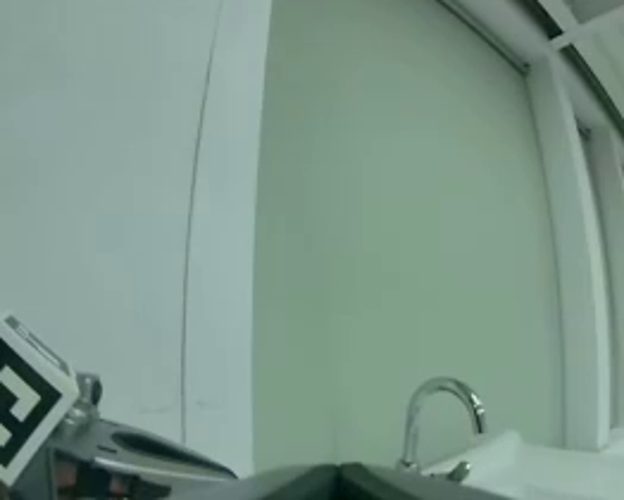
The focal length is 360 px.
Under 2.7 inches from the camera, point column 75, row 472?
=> nope
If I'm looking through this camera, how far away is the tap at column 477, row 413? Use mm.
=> The camera is 460 millimeters from the tap at column 477, row 413.
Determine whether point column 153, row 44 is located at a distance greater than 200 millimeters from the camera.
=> yep
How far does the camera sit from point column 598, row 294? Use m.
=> Close to 1.499 meters.
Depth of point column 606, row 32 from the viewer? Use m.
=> It's 1.844 meters away.
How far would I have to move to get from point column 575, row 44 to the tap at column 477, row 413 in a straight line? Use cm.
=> Looks like 245.6 centimeters.
